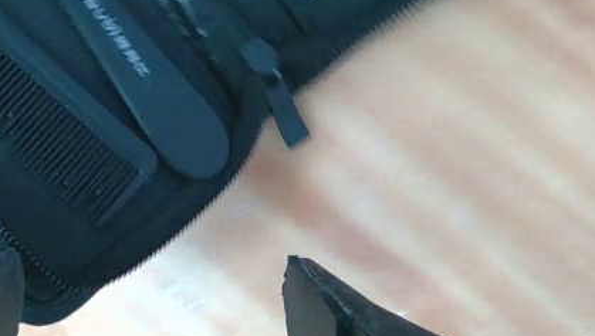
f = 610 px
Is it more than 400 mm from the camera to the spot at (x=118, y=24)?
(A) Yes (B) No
B
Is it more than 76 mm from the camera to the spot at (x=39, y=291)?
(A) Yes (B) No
A
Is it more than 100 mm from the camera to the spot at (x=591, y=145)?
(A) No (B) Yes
B
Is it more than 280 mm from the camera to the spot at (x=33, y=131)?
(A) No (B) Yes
A
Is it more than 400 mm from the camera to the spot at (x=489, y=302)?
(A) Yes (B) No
B
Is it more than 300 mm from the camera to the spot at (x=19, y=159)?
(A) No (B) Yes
A
